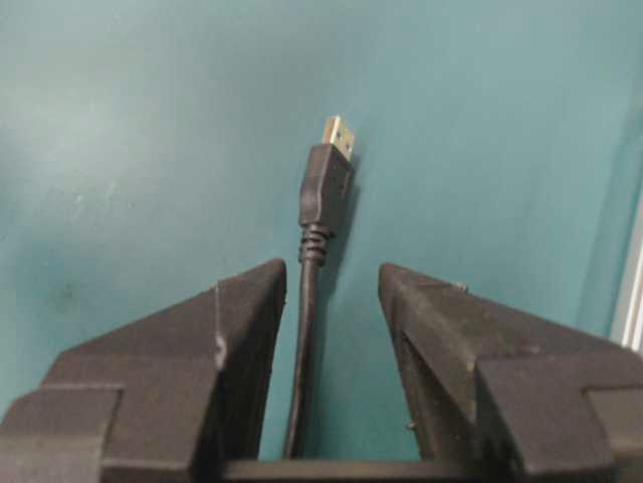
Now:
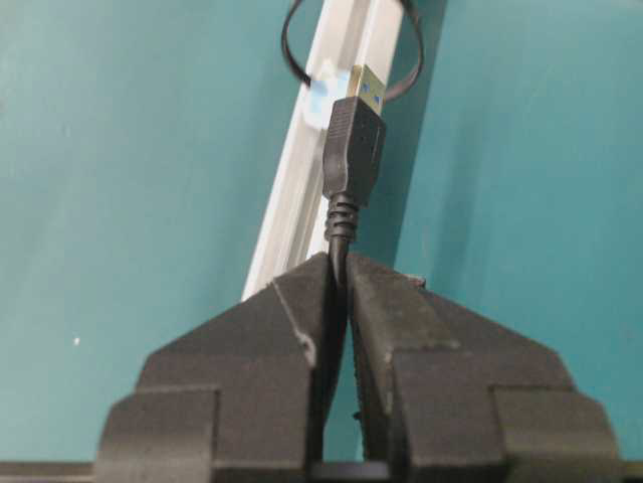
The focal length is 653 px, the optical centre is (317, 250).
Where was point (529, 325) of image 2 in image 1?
out of view
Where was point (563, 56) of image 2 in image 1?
out of view
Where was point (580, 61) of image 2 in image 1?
out of view
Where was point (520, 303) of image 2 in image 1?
out of view
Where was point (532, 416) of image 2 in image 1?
on the gripper
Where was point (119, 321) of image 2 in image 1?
out of view
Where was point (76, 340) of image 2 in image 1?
out of view
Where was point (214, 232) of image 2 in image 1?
out of view
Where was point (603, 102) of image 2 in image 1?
out of view
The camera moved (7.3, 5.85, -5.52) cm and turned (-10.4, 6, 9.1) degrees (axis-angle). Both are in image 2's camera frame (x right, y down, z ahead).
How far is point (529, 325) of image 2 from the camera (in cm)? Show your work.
In image 1: out of view, so can't triangulate
Estimated depth ≈ 24.0 cm
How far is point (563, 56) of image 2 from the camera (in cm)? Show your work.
In image 1: out of view, so can't triangulate
Estimated depth ≈ 28.3 cm
